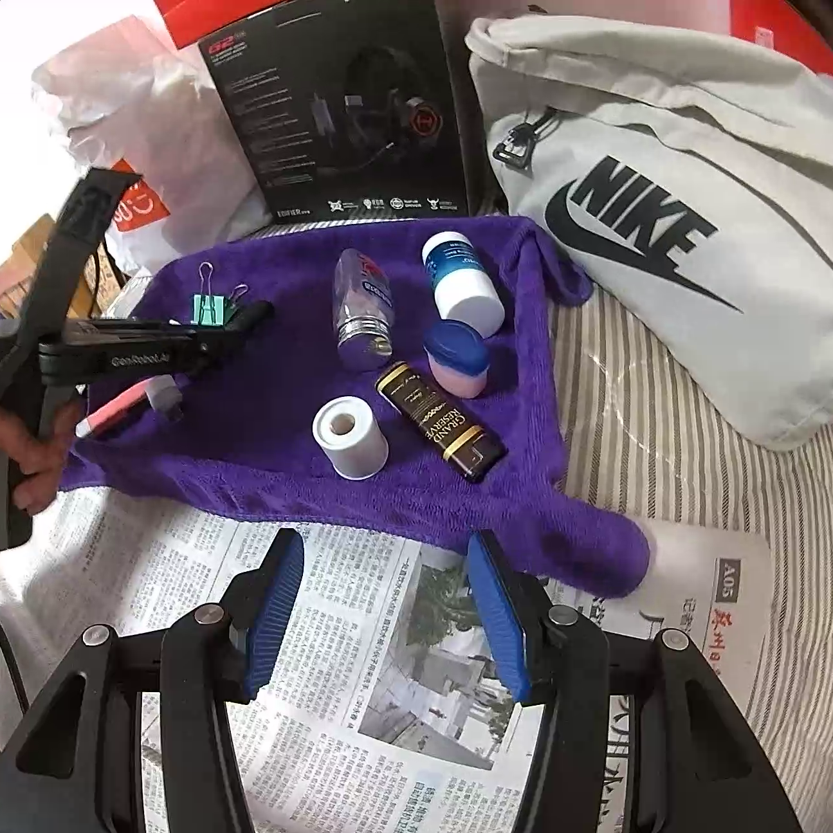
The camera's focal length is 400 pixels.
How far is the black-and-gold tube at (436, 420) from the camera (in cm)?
19.6
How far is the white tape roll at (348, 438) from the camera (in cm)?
17.3
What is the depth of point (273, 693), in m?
0.149
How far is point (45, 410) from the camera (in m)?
0.137
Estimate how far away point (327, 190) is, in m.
0.315
